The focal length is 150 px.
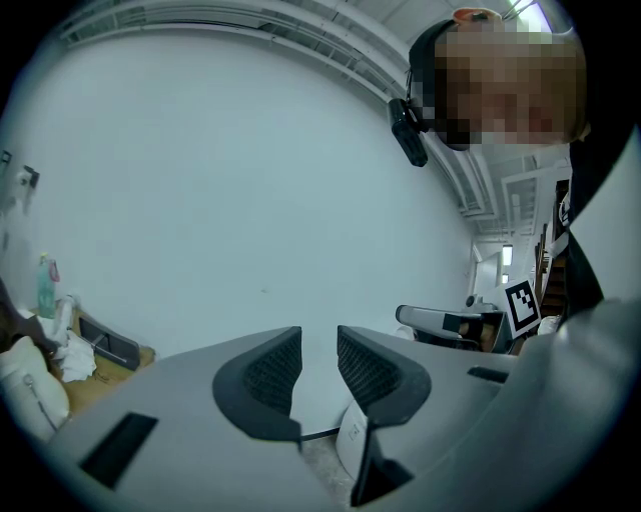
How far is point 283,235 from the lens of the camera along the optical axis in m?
0.65

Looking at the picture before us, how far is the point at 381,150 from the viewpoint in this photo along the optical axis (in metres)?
0.99

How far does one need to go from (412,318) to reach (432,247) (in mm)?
1464

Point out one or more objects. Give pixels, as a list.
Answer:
- toilet (353,433)

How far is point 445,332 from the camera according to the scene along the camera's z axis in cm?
13.9

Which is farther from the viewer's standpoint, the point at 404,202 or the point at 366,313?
the point at 404,202

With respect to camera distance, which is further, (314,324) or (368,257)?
(368,257)

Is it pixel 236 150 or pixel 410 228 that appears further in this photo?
pixel 410 228

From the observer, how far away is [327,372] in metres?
0.73

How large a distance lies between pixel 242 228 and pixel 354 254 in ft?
1.87

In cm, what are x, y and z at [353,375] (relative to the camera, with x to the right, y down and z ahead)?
(2.1, 8.2, 8.6)

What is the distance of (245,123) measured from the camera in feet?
1.88

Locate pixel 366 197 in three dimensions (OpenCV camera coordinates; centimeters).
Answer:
(27.5, -35.4, 88.2)

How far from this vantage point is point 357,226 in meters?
0.84

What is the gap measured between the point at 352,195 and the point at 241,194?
0.58m

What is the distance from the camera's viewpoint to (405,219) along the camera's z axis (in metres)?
1.07

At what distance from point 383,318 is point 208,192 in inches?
46.67

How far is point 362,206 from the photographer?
862 mm
